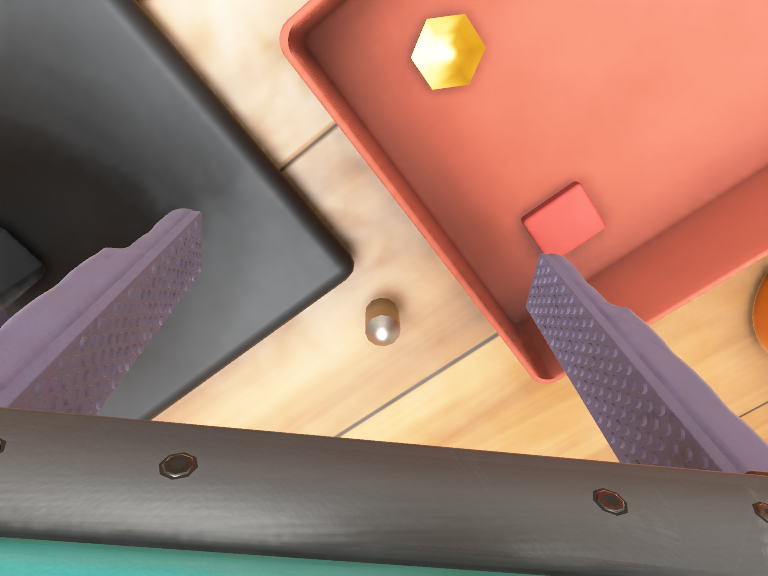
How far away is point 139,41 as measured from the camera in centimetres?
21.4

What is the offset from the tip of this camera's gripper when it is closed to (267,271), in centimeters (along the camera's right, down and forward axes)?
(-5.1, 0.3, 4.8)

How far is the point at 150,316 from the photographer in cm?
15.5

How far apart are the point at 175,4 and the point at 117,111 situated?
2.01 inches

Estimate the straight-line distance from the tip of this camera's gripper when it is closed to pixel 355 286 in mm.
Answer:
74

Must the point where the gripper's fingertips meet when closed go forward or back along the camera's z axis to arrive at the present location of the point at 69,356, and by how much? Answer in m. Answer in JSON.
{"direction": "back", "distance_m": 0.098}

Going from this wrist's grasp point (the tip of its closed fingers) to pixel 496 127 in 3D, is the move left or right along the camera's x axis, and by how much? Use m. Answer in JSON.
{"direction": "right", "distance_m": 0.056}

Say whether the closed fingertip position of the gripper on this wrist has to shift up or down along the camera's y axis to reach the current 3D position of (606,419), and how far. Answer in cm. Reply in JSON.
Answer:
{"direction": "down", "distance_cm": 4.6}

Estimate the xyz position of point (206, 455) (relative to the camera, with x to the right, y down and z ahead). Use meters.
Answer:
(-0.024, 0.022, 0.072)

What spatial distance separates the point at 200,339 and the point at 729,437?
229 millimetres

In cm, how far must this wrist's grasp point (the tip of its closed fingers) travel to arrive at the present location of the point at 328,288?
6.0

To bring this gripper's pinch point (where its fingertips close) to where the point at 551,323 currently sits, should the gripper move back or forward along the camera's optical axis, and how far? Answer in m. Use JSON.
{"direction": "back", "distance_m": 0.020}

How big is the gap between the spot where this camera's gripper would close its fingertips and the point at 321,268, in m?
0.05

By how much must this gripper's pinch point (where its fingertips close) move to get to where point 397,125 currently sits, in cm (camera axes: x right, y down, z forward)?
(1.1, -6.4, 3.5)

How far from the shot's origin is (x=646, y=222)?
0.27m

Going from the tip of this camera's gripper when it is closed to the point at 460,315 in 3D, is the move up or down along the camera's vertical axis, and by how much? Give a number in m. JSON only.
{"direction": "down", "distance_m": 0.025}

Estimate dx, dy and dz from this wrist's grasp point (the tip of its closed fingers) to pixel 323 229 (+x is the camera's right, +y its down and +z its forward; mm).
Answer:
(-24, -17, 45)

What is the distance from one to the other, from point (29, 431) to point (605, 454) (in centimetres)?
33.2

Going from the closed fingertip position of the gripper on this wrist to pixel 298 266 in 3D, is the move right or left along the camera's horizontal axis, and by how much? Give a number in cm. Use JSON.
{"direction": "left", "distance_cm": 3.6}

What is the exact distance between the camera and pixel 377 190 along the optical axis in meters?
0.26
